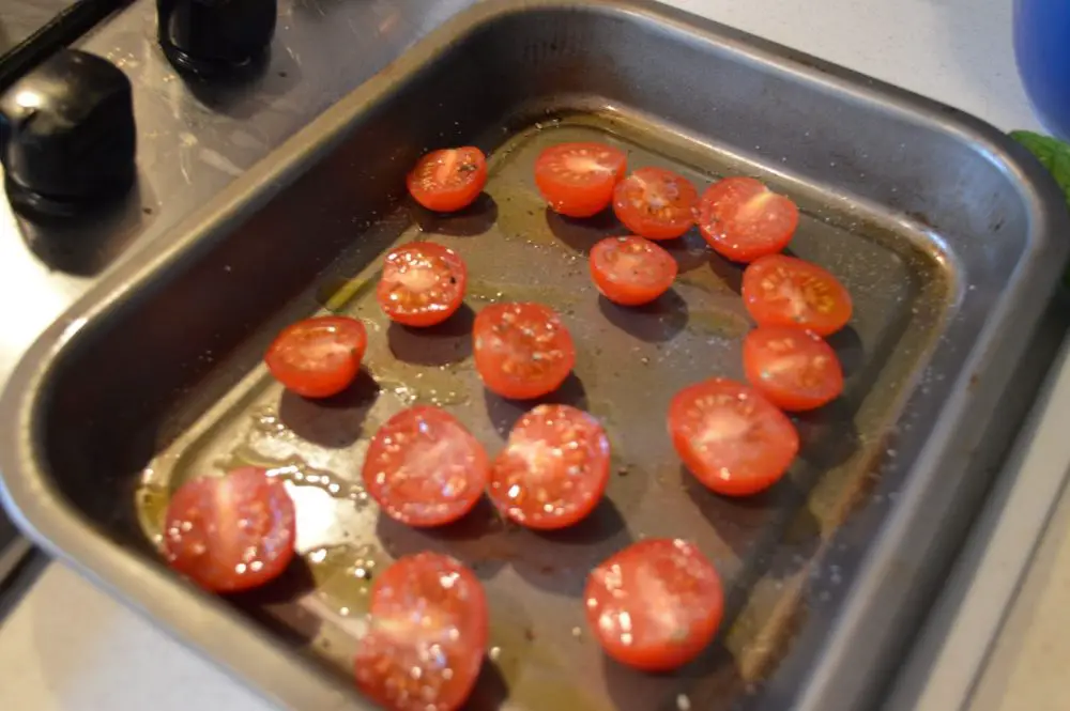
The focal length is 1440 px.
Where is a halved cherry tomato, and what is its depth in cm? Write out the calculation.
Pixel: (655, 604)
Endpoints: (590, 624), (720, 583)
Apparent span = √((720 − 590)² + (624 − 583)²) = 136 px
Physical span ≈ 3.1 cm
Distance from the camera = focal length × physical span / apparent span = 1440 × 3.1 / 136 = 32.8 cm
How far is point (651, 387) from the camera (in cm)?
38.3
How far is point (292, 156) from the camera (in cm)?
37.9
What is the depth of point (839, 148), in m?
0.426
